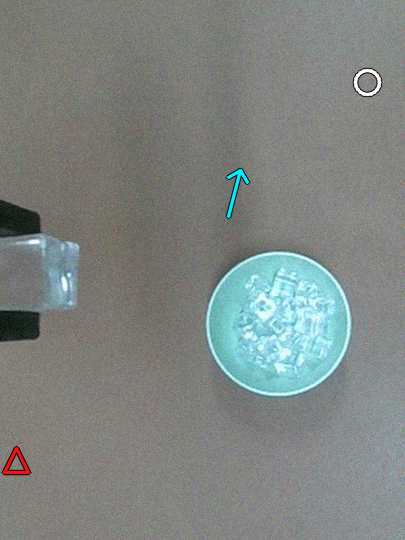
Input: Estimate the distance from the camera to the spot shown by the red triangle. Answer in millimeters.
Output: 629
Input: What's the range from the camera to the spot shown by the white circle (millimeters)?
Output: 603
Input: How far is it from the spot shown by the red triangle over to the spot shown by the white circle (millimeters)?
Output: 552
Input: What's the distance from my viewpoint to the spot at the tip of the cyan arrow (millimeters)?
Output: 621
